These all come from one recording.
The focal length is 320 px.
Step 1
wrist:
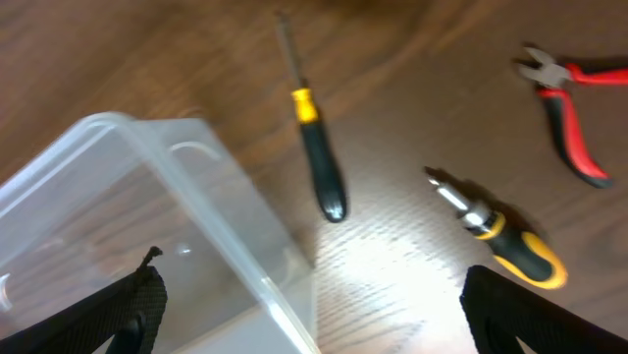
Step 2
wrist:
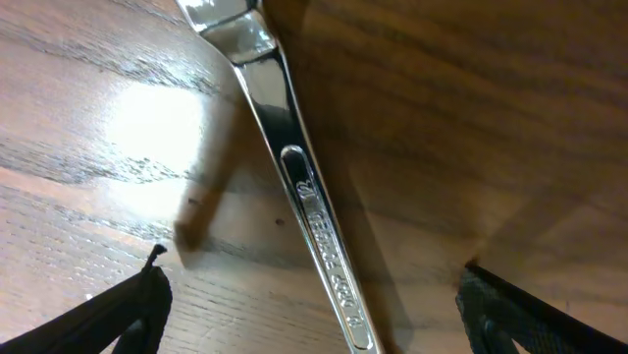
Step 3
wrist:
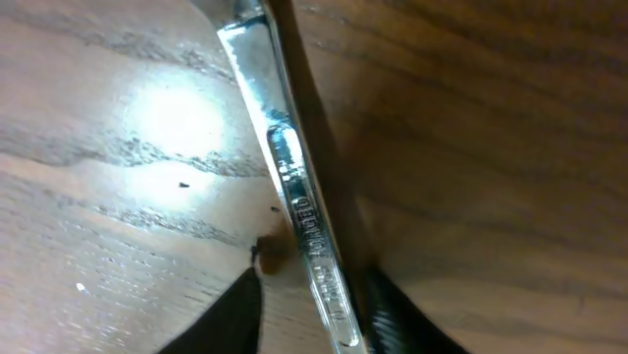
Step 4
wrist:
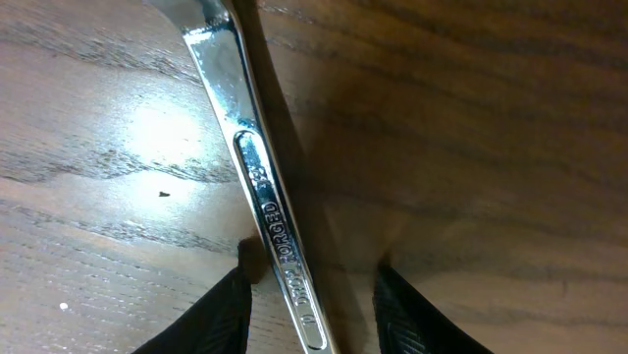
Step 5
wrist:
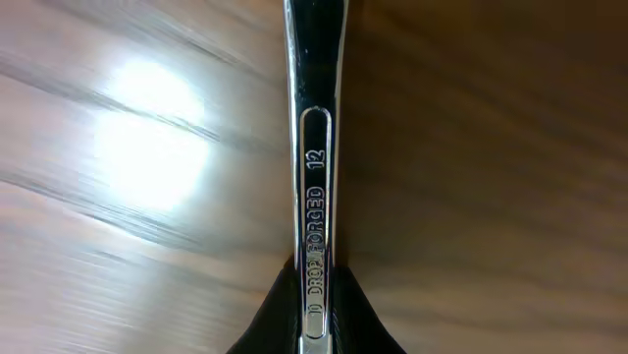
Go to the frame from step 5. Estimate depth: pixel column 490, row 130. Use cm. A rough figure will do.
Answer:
7
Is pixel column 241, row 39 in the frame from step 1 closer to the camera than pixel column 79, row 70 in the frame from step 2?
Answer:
no
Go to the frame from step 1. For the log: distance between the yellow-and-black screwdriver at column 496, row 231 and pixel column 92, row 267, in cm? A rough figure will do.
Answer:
34
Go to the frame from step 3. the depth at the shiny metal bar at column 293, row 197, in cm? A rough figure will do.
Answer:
8
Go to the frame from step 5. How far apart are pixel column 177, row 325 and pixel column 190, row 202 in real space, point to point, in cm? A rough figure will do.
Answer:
6
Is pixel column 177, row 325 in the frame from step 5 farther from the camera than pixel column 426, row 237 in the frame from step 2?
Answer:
yes
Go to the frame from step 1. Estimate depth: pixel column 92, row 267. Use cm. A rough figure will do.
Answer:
29
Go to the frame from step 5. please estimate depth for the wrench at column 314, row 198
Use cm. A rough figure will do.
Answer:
7
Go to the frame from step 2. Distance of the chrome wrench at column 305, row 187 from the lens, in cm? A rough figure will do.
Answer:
8
